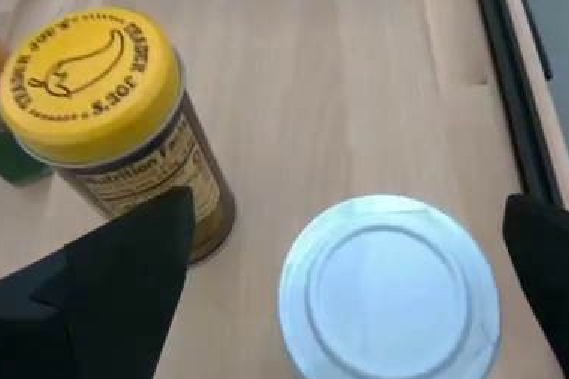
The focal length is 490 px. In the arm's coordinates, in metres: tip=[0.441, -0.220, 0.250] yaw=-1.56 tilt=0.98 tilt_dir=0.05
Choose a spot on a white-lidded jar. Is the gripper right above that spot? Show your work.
White-lidded jar: pixel (387, 292)
Going straight down, the gripper lands at: (353, 212)
Error right in the image ≈ 0.006 m
Error up in the image ≈ -0.019 m
Image right, in the arm's axes = (cos(yaw), sin(yaw)) = (cos(-1.56), sin(-1.56)) = (0.011, -1.000)
Image up, in the arm's axes = (-sin(yaw), cos(yaw)) = (1.000, 0.011)
Move = error right × image right + error up × image up = 0.006 × (0.011, -1.000) + (-0.019) × (1.000, 0.011) = (-0.019, -0.006) m
Target = tip + move = (0.441, -0.220) + (-0.019, -0.006) = (0.422, -0.226) m
Distance to move = √((-0.019)² + (-0.006)²) = 0.01992 m
Lined up (within 0.02 m)? 0.01992 < 0.02, so yes
